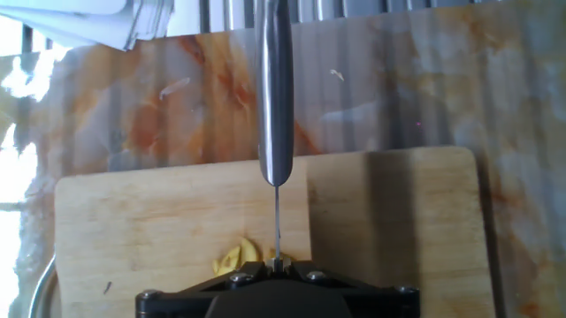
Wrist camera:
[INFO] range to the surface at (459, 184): 12.4 in
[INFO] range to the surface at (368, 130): 13.4 in
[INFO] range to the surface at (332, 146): 13.4 in
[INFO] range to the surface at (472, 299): 12.0 in
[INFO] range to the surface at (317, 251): 12.2 in
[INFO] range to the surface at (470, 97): 13.5 in
